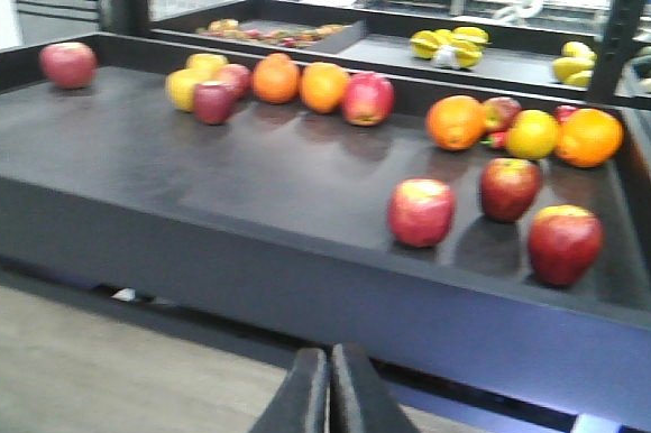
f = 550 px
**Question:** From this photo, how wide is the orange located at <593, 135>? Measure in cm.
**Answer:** 9.6 centimetres

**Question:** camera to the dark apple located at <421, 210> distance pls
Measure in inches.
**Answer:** 24.6 inches

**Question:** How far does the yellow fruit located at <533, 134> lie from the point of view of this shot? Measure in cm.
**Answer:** 90.8 centimetres

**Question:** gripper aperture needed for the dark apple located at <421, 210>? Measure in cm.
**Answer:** 7.3 centimetres

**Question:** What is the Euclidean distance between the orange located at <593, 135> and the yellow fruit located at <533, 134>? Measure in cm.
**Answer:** 9.0 centimetres

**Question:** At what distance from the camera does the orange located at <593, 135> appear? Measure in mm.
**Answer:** 893 millimetres

